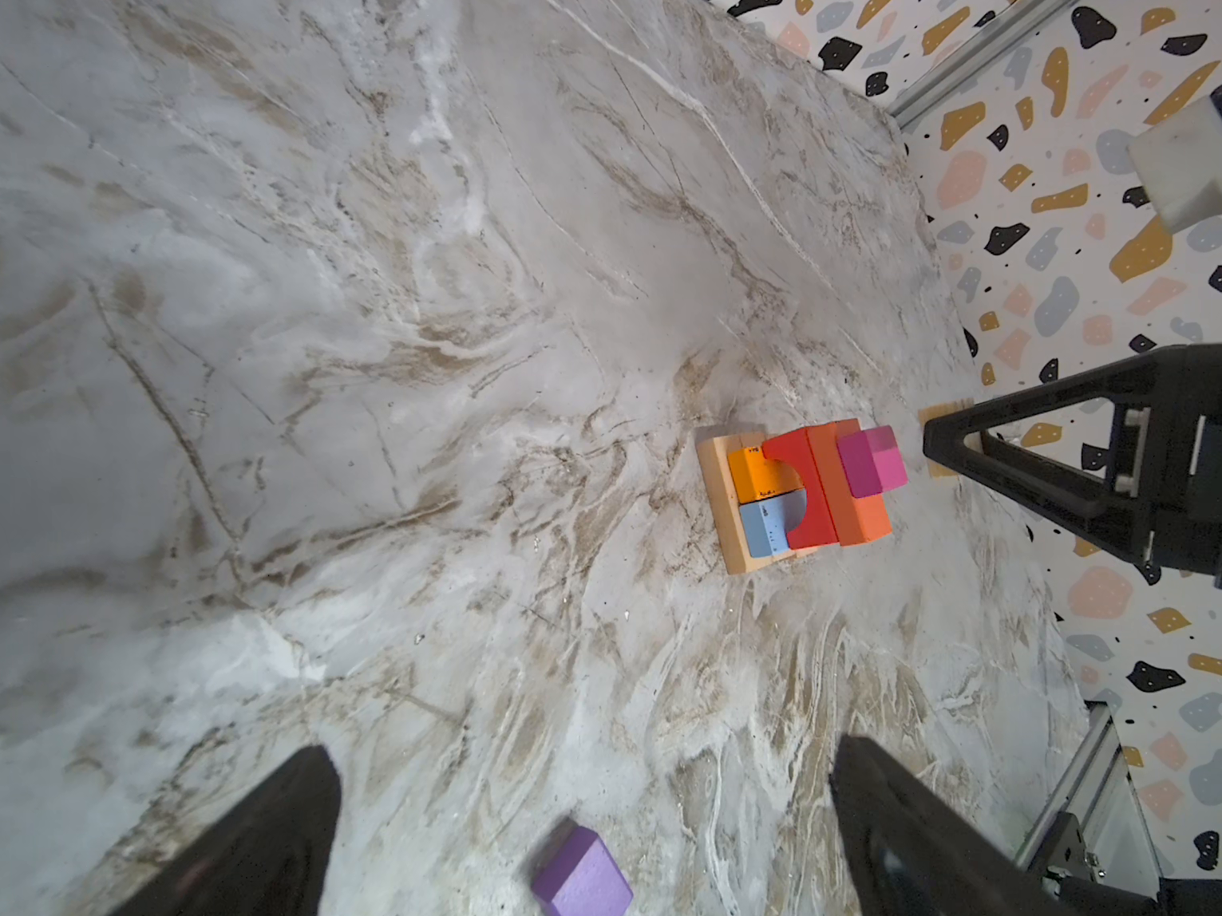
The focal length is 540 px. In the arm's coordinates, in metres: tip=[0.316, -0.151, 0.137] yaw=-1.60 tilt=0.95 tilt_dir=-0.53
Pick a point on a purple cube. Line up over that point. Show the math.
Purple cube: pixel (584, 893)
Where the gripper would land: (383, 725)
Error right in the picture ≈ 0.079 m
Error up in the picture ≈ -0.060 m
Picture right, in the arm's axes = (cos(yaw), sin(yaw)) = (cos(-1.60), sin(-1.60)) = (-0.029, -1.000)
Picture up, in the arm's axes = (-sin(yaw), cos(yaw)) = (1.000, -0.029)
Move = error right × picture right + error up × picture up = 0.079 × (-0.029, -1.000) + (-0.060) × (1.000, -0.029) = (-0.062, -0.077) m
Goal = tip + move = (0.316, -0.151) + (-0.062, -0.077) = (0.254, -0.228) m
Distance to move = √((-0.062)² + (-0.077)²) = 0.099 m
Lined up to begin with (within 0.02 m)? 0.099 ≥ 0.02, so no
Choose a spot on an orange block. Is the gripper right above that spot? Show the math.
Orange block: pixel (760, 477)
Where the gripper would land: (383, 725)
Error right in the picture ≈ 0.187 m
Error up in the picture ≈ 0.112 m
Picture right, in the arm's axes = (cos(yaw), sin(yaw)) = (cos(-1.60), sin(-1.60)) = (-0.029, -1.000)
Picture up, in the arm's axes = (-sin(yaw), cos(yaw)) = (1.000, -0.029)
Move = error right × picture right + error up × picture up = 0.187 × (-0.029, -1.000) + 0.112 × (1.000, -0.029) = (0.107, -0.190) m
Goal = tip + move = (0.316, -0.151) + (0.107, -0.190) = (0.423, -0.341) m
Distance to move = √(0.107² + (-0.190)²) = 0.218 m
Lined up (within 0.02 m)? 0.218 ≥ 0.02, so no
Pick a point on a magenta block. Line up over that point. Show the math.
Magenta block: pixel (872, 457)
Where the gripper would land: (383, 725)
Error right in the picture ≈ 0.196 m
Error up in the picture ≈ 0.107 m
Picture right, in the arm's axes = (cos(yaw), sin(yaw)) = (cos(-1.60), sin(-1.60)) = (-0.029, -1.000)
Picture up, in the arm's axes = (-sin(yaw), cos(yaw)) = (1.000, -0.029)
Move = error right × picture right + error up × picture up = 0.196 × (-0.029, -1.000) + 0.107 × (1.000, -0.029) = (0.101, -0.199) m
Goal = tip + move = (0.316, -0.151) + (0.101, -0.199) = (0.417, -0.350) m
Distance to move = √(0.101² + (-0.199)²) = 0.223 m
Lined up to begin with (within 0.02 m)? 0.223 ≥ 0.02, so no
